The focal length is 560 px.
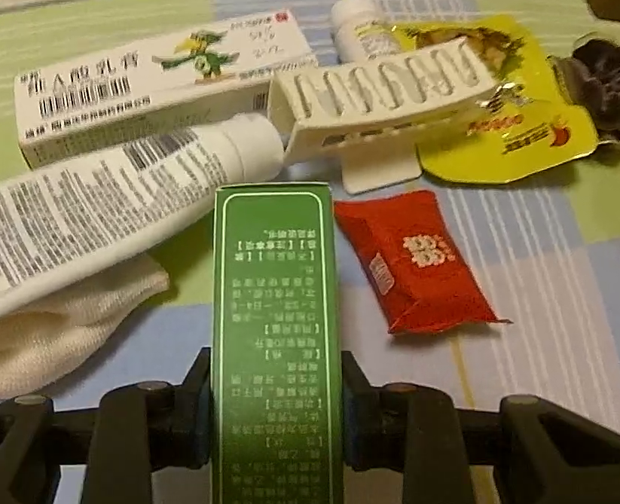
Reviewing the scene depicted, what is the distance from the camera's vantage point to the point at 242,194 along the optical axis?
14.0 cm

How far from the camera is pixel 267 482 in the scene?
0.119 m

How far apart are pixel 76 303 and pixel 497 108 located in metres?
0.193

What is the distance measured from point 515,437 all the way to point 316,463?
0.049 m

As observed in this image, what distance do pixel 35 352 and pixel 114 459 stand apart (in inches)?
4.17

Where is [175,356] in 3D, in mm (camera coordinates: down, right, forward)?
(38, -48, 195)

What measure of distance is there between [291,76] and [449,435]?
14.3 centimetres

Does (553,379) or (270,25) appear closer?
(553,379)

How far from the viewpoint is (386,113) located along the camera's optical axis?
195mm

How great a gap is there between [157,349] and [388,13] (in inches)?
7.95

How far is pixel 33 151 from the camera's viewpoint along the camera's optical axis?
198mm

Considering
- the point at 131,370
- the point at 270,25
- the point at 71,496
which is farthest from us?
the point at 270,25

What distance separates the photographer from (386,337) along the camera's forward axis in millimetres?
207

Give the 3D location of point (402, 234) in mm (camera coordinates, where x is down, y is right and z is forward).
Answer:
(-6, 33, 200)

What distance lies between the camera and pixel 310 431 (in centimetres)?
12.2

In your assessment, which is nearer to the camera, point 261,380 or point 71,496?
point 261,380

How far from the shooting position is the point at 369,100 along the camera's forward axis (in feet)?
0.645

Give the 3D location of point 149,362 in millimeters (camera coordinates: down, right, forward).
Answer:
(40, -57, 193)

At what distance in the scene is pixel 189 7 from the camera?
260 millimetres

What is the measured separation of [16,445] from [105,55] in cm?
18.2

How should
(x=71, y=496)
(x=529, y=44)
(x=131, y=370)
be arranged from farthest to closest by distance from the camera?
1. (x=529, y=44)
2. (x=131, y=370)
3. (x=71, y=496)

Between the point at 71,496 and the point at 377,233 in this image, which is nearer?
the point at 71,496

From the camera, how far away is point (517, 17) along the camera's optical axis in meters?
0.285
